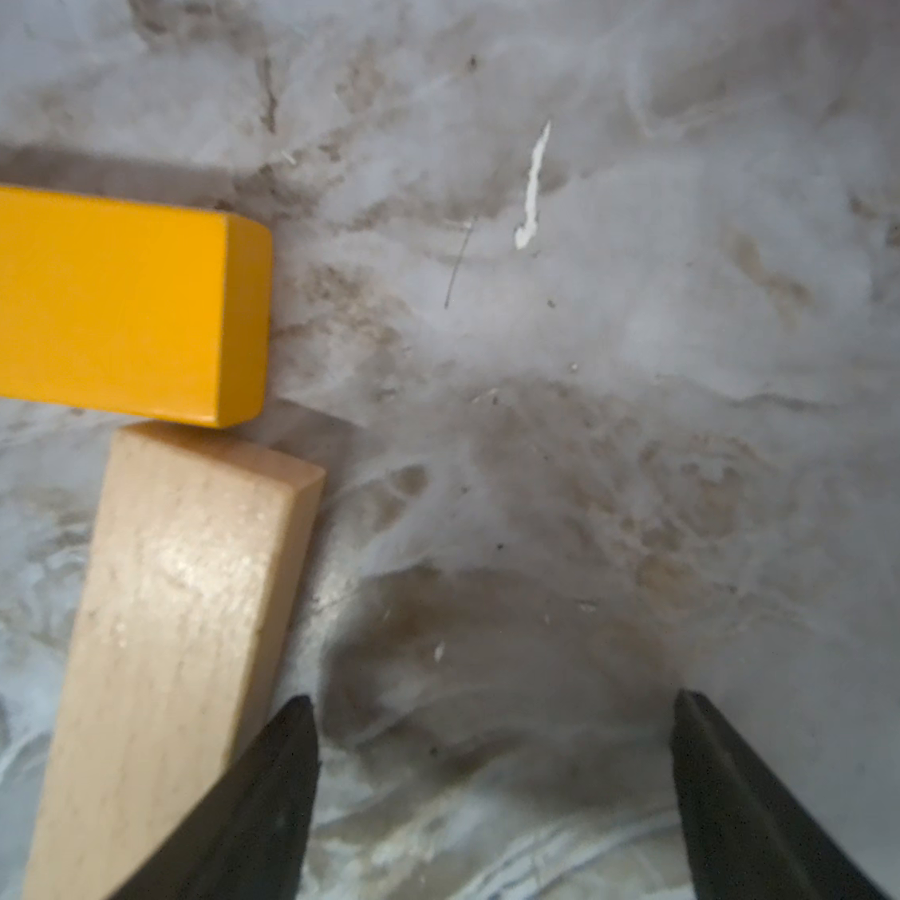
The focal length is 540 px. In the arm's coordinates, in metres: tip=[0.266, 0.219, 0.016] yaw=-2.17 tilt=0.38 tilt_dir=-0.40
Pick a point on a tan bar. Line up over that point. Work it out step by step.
Tan bar: pixel (174, 631)
Spot straight below the gripper: (502, 713)
Gap right in the image ≈ -0.049 m
Gap up in the image ≈ 0.021 m
Image right, in the arm's axes = (cos(yaw), sin(yaw)) = (cos(-2.17), sin(-2.17)) = (-0.564, -0.826)
Image up, in the arm's axes = (-sin(yaw), cos(yaw)) = (0.826, -0.564)
Move = gap right · image right + gap up · image up = -0.049 · (-0.564, -0.826) + 0.021 · (0.826, -0.564) = (0.045, 0.029) m
Goal = tip + move = (0.266, 0.219) + (0.045, 0.029) = (0.311, 0.248) m
Distance to move = √(0.045² + 0.029²) = 0.054 m
Lined up before moving (within 0.02 m)? 0.054 ≥ 0.02, so no
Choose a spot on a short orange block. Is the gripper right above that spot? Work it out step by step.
Short orange block: pixel (32, 290)
Spot straight below the gripper: (502, 713)
Gap right in the image ≈ -0.067 m
Gap up in the image ≈ 0.069 m
Image right, in the arm's axes = (cos(yaw), sin(yaw)) = (cos(-2.17), sin(-2.17)) = (-0.564, -0.826)
Image up, in the arm's axes = (-sin(yaw), cos(yaw)) = (0.826, -0.564)
Move = gap right · image right + gap up · image up = -0.067 · (-0.564, -0.826) + 0.069 · (0.826, -0.564) = (0.095, 0.016) m
Goal = tip + move = (0.266, 0.219) + (0.095, 0.016) = (0.361, 0.235) m
Distance to move = √(0.095² + 0.016²) = 0.096 m
Lined up (within 0.02 m)? 0.096 ≥ 0.02, so no
